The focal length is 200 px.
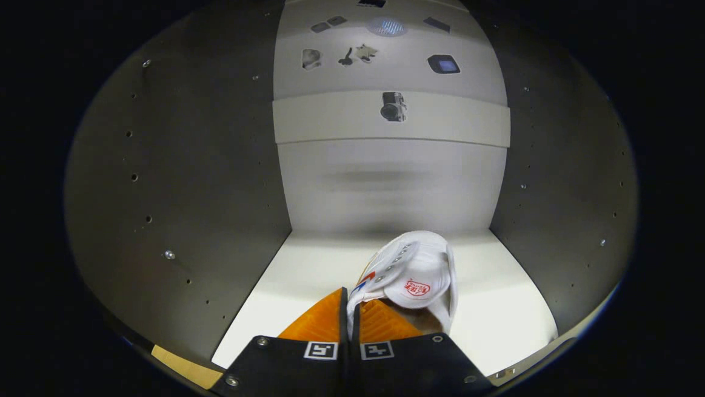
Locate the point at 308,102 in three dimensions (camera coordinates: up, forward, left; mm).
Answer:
(162, 256, 64)

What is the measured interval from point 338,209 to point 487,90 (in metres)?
0.34

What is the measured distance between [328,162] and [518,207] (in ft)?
0.99

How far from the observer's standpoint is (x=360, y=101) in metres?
0.25

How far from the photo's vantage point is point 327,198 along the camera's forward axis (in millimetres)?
315

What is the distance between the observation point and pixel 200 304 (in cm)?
11.3

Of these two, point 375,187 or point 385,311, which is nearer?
point 385,311

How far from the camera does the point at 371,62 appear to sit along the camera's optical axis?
0.22 meters

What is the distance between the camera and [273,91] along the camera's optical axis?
0.835ft

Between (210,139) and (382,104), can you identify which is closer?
(210,139)

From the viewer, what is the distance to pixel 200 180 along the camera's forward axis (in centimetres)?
14.1

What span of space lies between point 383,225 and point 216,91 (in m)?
0.32

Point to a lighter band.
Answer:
(321, 117)

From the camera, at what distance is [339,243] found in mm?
294

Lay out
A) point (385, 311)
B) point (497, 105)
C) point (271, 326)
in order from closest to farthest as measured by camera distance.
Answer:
1. point (385, 311)
2. point (271, 326)
3. point (497, 105)

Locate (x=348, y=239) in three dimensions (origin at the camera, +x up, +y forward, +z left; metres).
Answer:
(-0.073, 0.304, 0.006)

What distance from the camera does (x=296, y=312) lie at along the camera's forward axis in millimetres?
167

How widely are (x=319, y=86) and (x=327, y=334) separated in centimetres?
31.9
